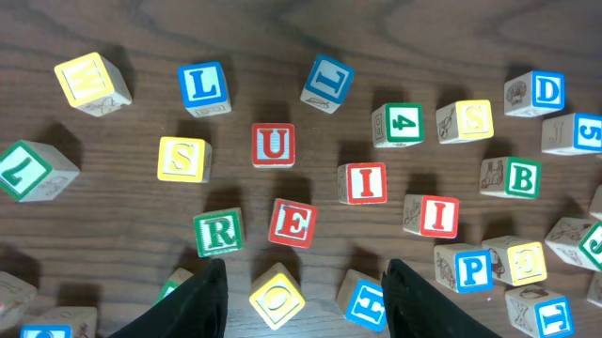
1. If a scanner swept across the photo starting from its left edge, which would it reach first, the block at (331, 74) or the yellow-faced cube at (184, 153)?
the yellow-faced cube
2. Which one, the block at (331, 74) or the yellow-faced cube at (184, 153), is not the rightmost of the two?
the yellow-faced cube
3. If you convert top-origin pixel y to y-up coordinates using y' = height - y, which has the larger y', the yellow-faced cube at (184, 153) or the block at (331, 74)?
the block
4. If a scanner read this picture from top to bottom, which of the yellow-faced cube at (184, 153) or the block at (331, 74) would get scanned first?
the block
